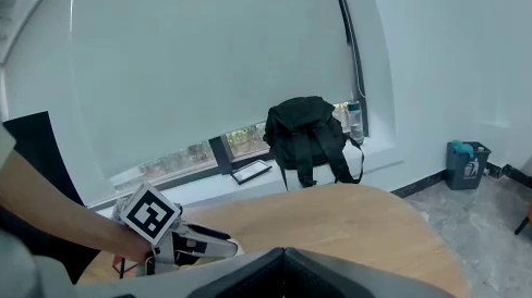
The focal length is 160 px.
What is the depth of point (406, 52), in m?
0.586
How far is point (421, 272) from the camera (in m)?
0.183
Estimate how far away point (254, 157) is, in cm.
96.1
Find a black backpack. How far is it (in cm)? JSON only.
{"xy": [303, 135], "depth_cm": 73.7}
